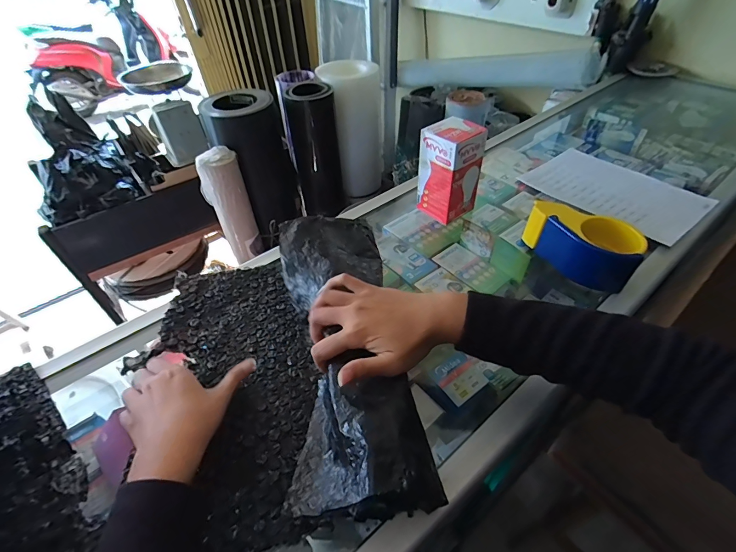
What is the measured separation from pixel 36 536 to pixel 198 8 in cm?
224.1

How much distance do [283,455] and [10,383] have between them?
32.2cm

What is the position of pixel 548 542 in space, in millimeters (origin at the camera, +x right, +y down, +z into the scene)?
(507, 749, 1033)

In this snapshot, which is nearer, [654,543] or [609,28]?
[654,543]

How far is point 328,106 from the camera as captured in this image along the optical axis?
1.268 m

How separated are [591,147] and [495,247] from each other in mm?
570

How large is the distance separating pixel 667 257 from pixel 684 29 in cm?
102.6

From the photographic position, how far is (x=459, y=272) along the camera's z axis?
587 mm

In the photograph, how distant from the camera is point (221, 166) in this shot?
108.9cm

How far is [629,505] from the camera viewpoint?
55.5 cm

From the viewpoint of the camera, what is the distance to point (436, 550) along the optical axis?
1086 millimetres

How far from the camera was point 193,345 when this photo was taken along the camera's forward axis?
1.387ft

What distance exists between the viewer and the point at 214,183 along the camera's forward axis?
1.136 meters

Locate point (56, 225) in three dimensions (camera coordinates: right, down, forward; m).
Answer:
(-1.033, -0.167, 1.220)

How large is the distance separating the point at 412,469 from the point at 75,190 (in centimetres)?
153.2

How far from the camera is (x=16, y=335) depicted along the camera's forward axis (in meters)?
1.732

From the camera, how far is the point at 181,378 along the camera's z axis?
12.89 inches

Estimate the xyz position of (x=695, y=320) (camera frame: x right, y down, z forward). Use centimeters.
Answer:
(66.4, 9.1, 74.6)

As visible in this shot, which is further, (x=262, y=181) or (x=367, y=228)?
(x=262, y=181)

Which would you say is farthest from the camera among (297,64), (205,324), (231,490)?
(297,64)

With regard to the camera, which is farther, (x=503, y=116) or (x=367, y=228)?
(x=503, y=116)

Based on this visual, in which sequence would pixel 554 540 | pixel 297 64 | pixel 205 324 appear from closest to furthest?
pixel 205 324
pixel 554 540
pixel 297 64

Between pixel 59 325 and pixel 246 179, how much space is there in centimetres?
143.5
